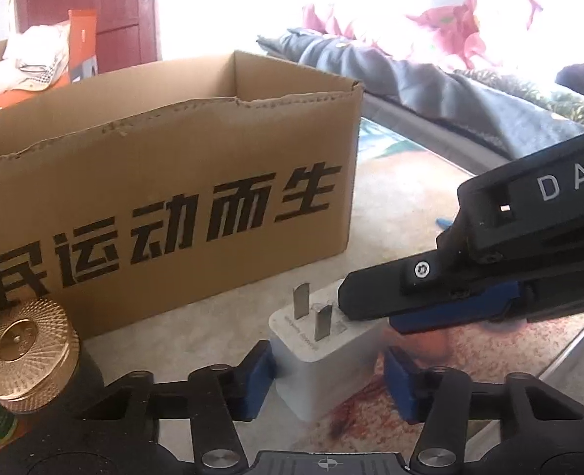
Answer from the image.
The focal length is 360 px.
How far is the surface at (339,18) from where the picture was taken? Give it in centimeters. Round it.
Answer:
Around 87 cm.
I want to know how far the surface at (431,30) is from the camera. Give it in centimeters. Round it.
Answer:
About 73 cm.
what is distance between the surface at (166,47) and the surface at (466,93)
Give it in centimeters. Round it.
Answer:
They're about 175 cm apart.
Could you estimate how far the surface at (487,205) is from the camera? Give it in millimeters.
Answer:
Approximately 70 mm.
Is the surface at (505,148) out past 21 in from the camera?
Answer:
No.
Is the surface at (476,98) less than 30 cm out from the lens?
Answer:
No.
